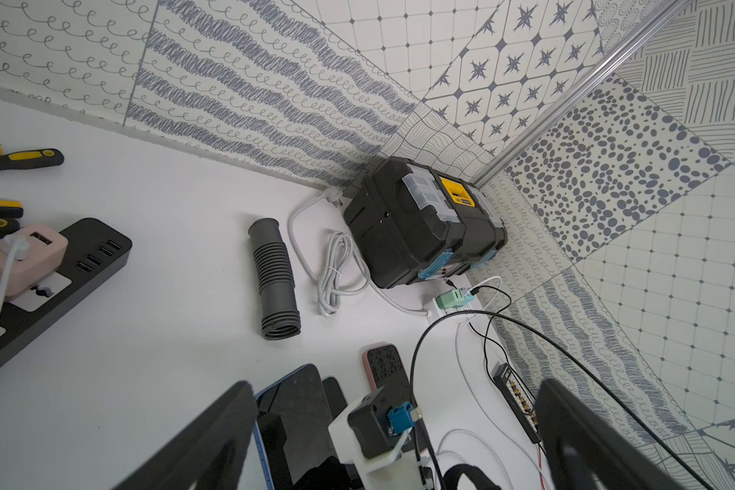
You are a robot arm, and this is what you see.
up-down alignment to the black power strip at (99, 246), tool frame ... Down by 5.3 cm
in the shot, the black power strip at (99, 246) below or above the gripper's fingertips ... Above
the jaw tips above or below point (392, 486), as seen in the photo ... Above
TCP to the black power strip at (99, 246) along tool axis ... 17.9 cm
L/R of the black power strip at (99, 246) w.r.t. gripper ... Left
